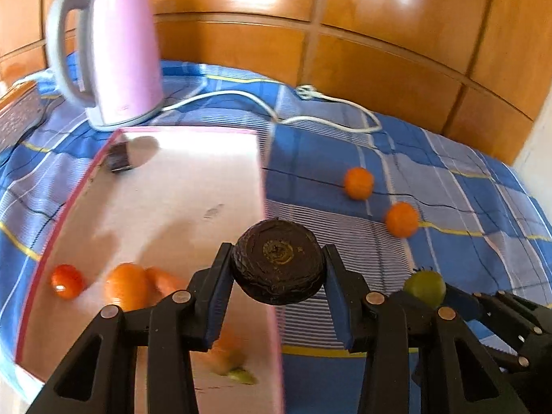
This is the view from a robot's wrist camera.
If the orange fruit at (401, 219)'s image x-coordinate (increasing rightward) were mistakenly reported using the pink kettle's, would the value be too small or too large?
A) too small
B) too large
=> A
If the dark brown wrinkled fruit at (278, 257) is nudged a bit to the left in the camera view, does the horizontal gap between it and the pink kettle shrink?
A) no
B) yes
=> B
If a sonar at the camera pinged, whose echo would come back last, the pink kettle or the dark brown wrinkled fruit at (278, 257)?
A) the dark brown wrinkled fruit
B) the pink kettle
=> B
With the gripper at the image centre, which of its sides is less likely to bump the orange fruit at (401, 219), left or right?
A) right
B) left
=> B
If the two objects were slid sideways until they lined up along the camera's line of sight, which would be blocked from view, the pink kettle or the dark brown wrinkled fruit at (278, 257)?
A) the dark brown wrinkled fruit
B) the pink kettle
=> B
